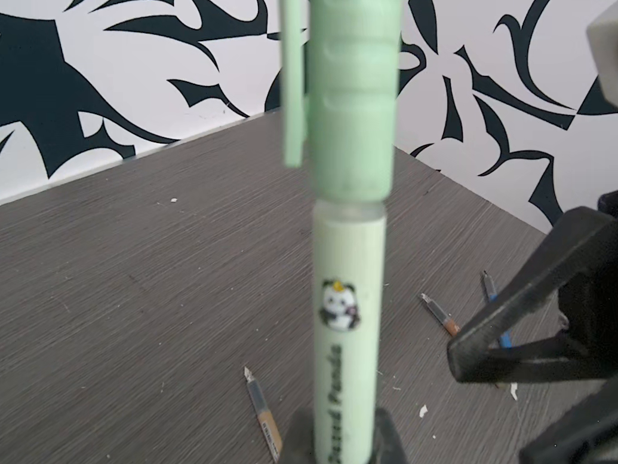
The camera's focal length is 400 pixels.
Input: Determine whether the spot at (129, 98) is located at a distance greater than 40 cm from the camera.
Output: Yes.
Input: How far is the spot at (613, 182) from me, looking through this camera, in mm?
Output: Approx. 569 mm.
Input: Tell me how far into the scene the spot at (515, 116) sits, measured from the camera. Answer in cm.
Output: Approx. 62.7 cm.
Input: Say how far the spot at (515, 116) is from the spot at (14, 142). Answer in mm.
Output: Approx. 715 mm.
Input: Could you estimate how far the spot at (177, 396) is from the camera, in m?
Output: Approx. 0.370 m.
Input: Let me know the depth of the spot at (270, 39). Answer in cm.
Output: Approx. 71.7 cm.
